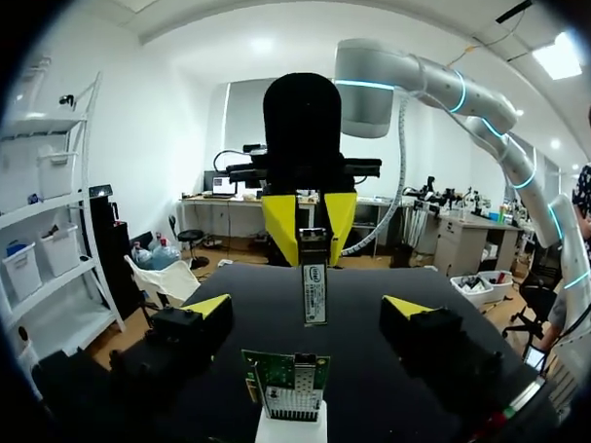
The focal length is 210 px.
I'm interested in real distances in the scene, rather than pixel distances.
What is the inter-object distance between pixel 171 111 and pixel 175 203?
127.0 centimetres

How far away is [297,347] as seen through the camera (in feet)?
0.976

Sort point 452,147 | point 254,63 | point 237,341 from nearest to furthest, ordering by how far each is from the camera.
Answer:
point 237,341, point 254,63, point 452,147

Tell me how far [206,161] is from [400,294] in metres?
3.270

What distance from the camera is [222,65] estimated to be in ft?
6.911

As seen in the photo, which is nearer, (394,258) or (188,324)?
(188,324)

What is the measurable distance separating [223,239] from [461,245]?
10.111 feet

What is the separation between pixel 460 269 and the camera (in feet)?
4.627

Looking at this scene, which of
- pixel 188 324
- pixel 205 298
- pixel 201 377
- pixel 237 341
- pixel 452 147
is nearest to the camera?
pixel 188 324

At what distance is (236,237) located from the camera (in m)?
3.048

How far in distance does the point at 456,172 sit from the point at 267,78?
10.785 feet

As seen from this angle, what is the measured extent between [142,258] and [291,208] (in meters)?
1.867

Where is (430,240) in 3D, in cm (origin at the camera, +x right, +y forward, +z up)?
(162.3, 207.2, -23.2)

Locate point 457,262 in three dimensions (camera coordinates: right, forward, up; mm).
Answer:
(1453, 1400, -369)

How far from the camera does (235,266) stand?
23.50 inches

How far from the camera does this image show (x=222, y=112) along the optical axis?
9.207ft

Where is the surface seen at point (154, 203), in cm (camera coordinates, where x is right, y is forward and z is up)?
(-172.1, 205.9, 22.7)

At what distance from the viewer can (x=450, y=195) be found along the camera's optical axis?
1.616 m

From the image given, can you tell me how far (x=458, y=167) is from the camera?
236.0 centimetres

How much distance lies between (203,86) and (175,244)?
2499 mm

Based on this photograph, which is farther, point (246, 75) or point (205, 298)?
point (246, 75)

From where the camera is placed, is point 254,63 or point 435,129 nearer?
point 254,63

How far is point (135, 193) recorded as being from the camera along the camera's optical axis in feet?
5.730
